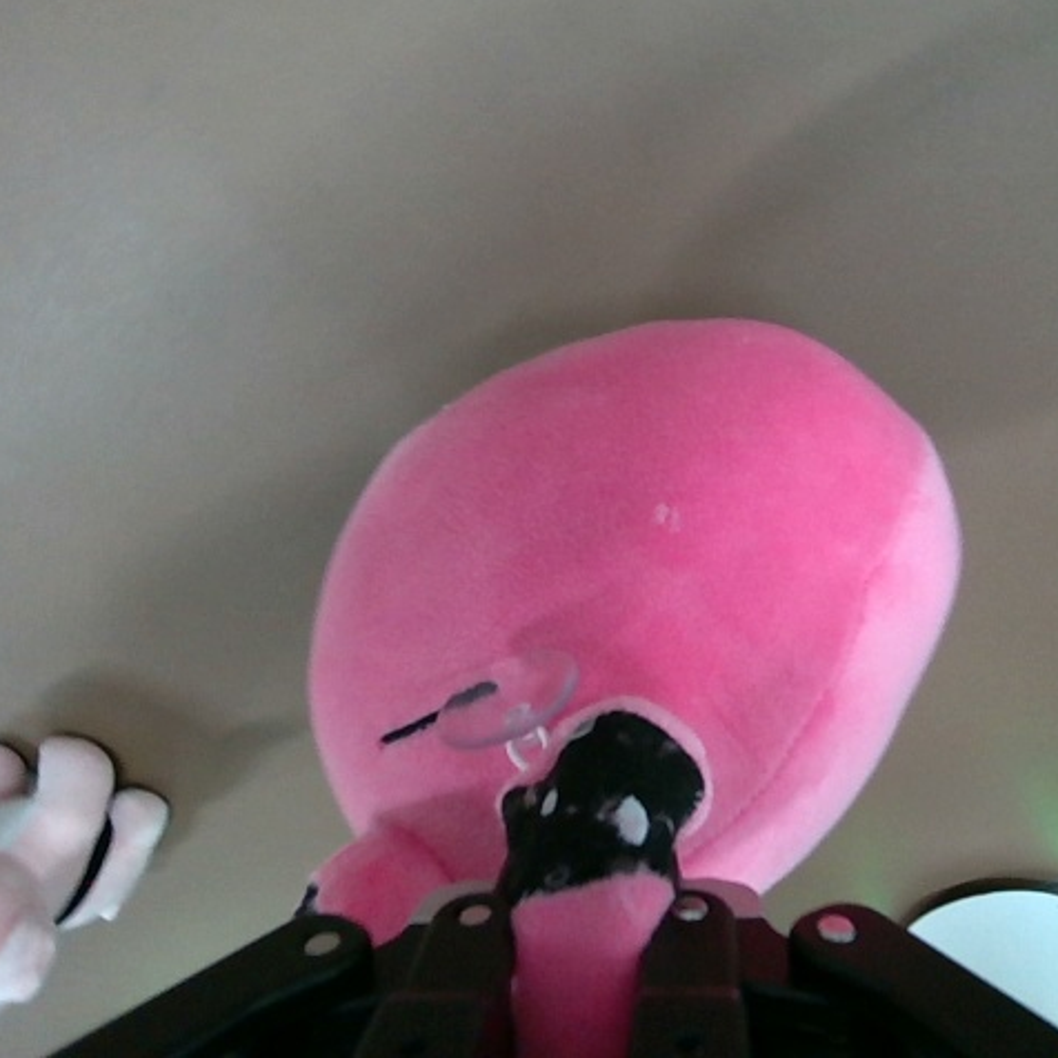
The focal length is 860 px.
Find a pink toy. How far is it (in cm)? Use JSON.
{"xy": [639, 592], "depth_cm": 17.2}
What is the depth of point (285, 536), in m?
0.435
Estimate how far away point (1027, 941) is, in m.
0.574
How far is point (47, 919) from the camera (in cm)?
44.8
